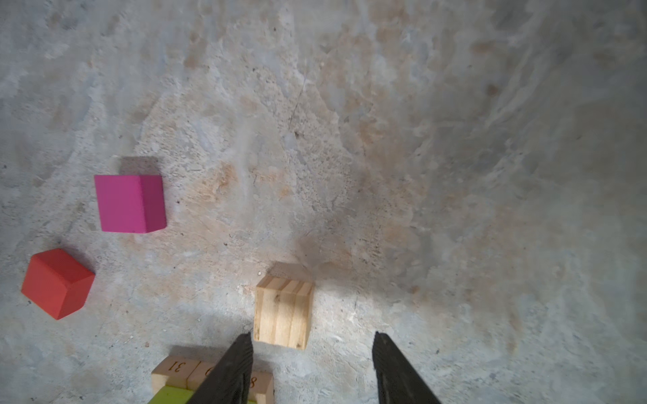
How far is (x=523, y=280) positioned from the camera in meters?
0.111

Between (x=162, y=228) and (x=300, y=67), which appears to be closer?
(x=300, y=67)

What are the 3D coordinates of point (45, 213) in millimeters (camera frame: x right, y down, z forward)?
(-180, -4, 153)

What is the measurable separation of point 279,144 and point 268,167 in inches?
0.50

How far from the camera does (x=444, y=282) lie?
0.117m

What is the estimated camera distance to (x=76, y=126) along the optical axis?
0.138 meters

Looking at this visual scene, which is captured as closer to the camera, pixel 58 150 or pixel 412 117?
pixel 412 117

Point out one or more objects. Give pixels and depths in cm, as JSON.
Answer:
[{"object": "small tan cube", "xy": [283, 311], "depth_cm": 11.9}]

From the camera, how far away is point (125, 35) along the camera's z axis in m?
0.124

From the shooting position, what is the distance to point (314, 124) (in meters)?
0.116

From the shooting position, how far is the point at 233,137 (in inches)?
4.86

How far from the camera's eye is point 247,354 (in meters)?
0.085

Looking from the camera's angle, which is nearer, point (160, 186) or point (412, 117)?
point (412, 117)

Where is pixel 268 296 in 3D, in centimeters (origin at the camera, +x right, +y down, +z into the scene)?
(-2.3, 3.9, 11.9)

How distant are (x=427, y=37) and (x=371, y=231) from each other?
87mm

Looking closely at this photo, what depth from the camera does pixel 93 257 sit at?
152 millimetres

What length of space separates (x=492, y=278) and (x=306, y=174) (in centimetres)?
10.6

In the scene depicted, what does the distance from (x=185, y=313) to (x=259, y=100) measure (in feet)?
0.427
